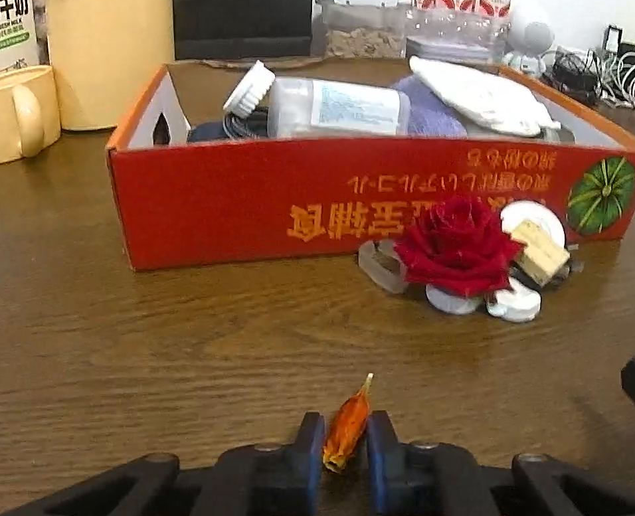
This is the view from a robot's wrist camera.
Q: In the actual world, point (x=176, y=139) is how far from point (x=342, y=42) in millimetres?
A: 308
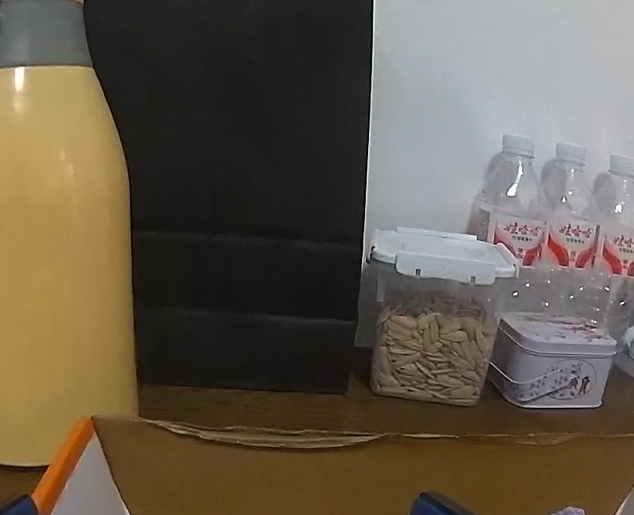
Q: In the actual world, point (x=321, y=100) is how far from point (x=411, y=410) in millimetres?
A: 252
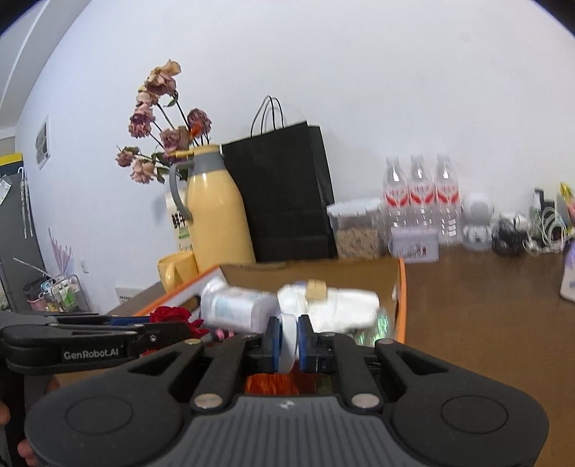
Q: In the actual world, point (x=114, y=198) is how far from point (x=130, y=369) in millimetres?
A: 1262
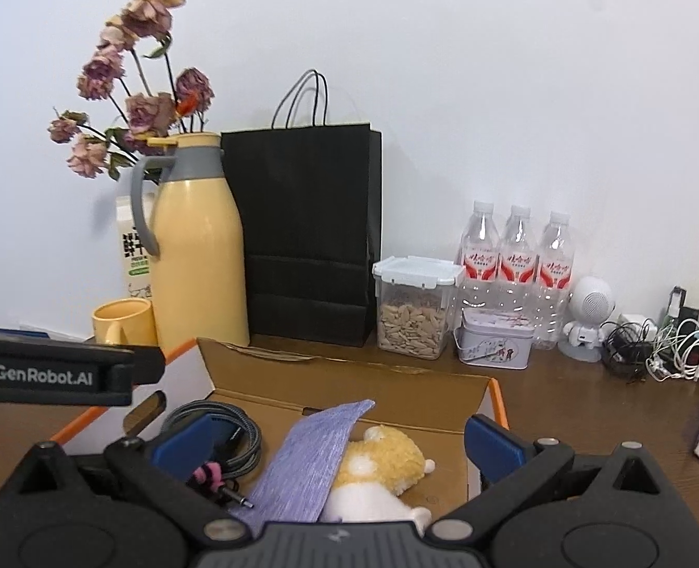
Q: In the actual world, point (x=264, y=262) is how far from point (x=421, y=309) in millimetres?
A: 249
